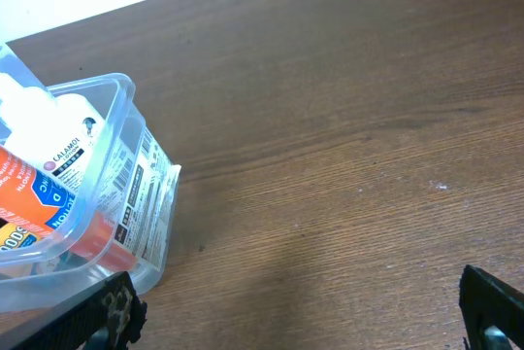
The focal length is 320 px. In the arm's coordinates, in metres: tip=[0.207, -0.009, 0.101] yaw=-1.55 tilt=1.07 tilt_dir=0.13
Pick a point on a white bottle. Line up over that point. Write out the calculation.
White bottle: at (55, 124)
Going straight down, the gripper lands at: (321, 344)
Gap right in the image ≈ -0.151 m
Gap up in the image ≈ 0.111 m
Image right, in the arm's axes = (cos(yaw), sin(yaw)) = (cos(-1.55), sin(-1.55)) = (0.021, -1.000)
Image up, in the arm's axes = (-sin(yaw), cos(yaw)) = (1.000, 0.021)
Move = gap right × image right + gap up × image up = -0.151 × (0.021, -1.000) + 0.111 × (1.000, 0.021) = (0.108, 0.153) m
New position = tip + move = (0.207, -0.009) + (0.108, 0.153) = (0.315, 0.144) m
Distance to move = √(0.108² + 0.153²) = 0.187 m
Already lined up (within 0.02 m)? 0.187 ≥ 0.02, so no
